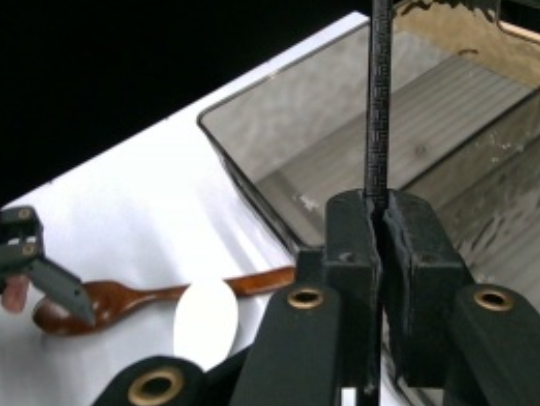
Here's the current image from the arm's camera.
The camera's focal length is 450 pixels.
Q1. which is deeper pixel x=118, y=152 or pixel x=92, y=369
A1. pixel x=118, y=152

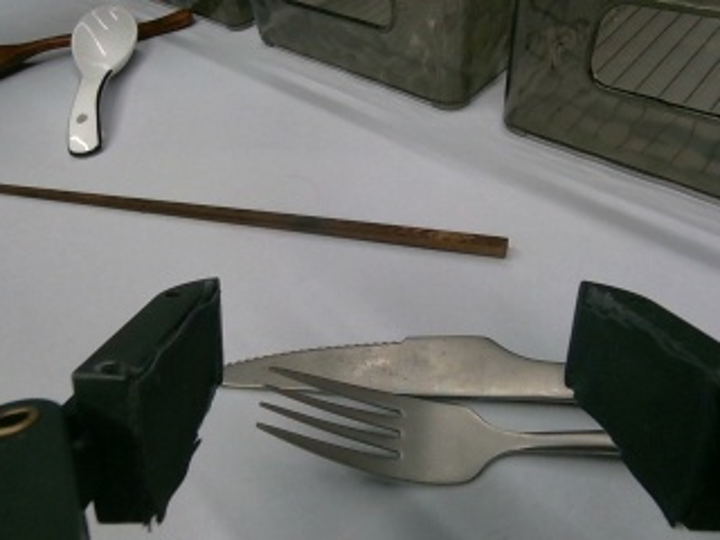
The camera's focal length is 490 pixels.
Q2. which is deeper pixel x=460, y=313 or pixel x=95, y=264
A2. pixel x=95, y=264

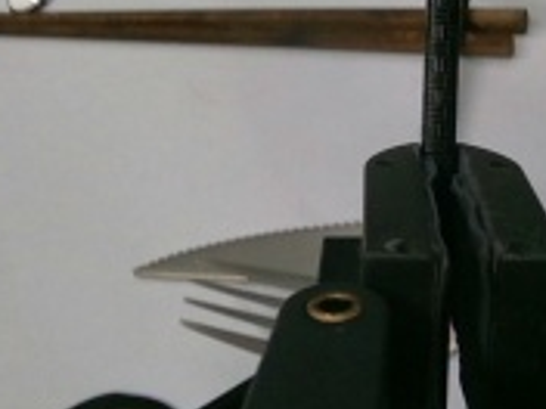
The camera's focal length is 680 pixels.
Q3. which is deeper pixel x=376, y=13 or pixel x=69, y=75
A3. pixel x=69, y=75

